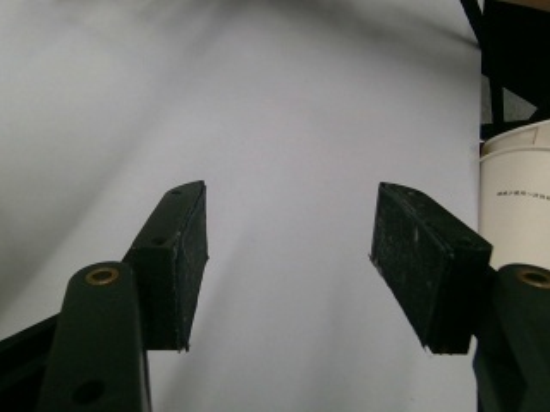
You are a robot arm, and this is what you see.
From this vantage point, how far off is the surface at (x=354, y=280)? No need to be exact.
20 centimeters
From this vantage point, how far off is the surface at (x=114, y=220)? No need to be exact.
17 centimeters
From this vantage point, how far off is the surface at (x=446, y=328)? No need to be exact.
8 centimeters
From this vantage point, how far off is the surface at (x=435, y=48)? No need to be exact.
34 centimeters
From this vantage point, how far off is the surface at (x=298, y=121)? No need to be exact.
24 centimeters
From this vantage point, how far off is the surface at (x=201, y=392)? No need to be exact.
15 centimeters
